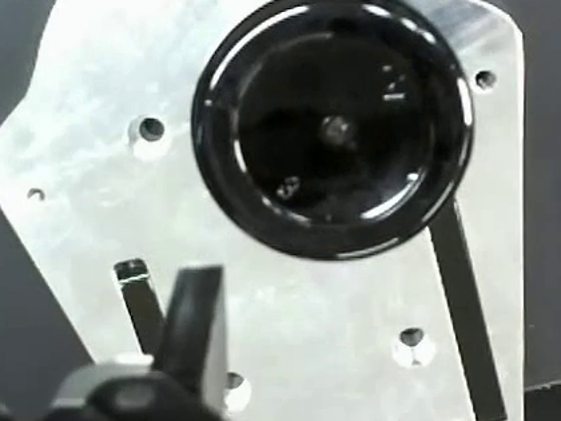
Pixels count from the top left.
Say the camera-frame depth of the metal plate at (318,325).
37.3 cm.
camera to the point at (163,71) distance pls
33.8 cm.
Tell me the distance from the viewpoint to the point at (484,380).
38.1 cm.
